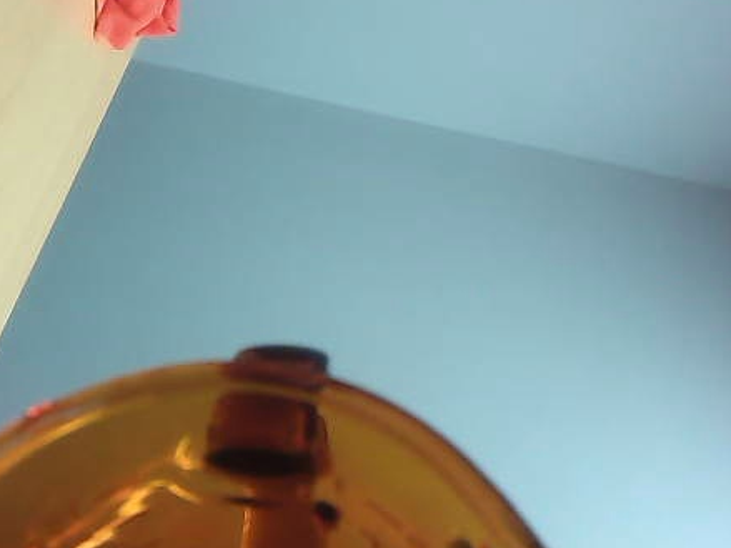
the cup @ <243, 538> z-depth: 9 centimeters.
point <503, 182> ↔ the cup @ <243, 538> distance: 242 centimeters.
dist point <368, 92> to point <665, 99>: 89 centimeters.
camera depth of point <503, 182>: 244 centimeters.
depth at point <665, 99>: 229 centimeters.
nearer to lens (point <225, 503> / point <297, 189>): Point <225, 503>.
